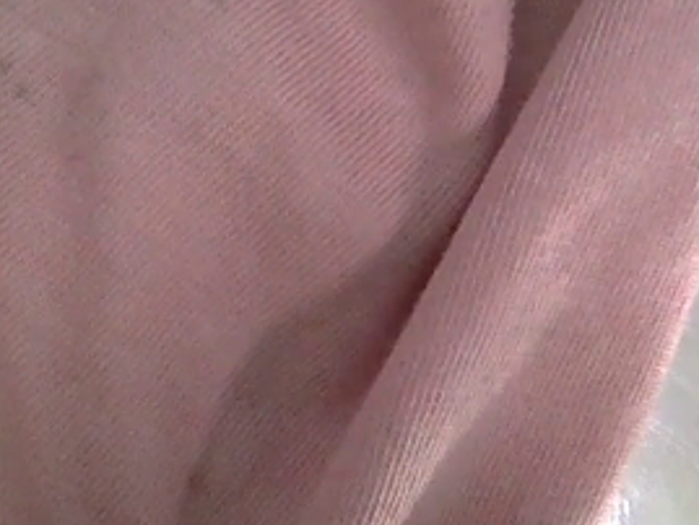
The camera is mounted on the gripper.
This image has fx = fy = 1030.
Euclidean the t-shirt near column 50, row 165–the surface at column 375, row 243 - 3.4 centimetres.
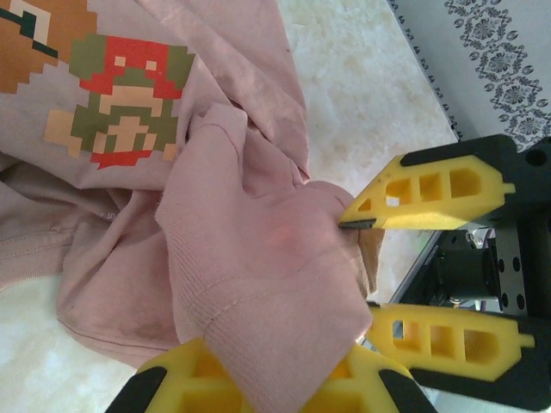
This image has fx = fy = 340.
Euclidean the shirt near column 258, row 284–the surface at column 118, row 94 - 20.6 centimetres.
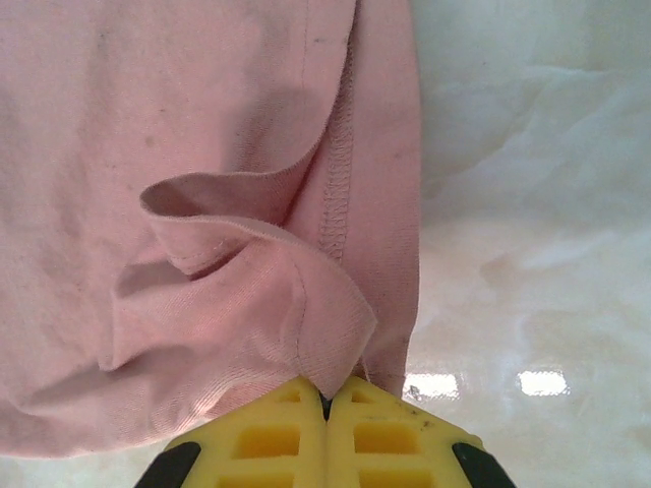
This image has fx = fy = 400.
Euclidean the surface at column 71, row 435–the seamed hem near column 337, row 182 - 18.6 centimetres.
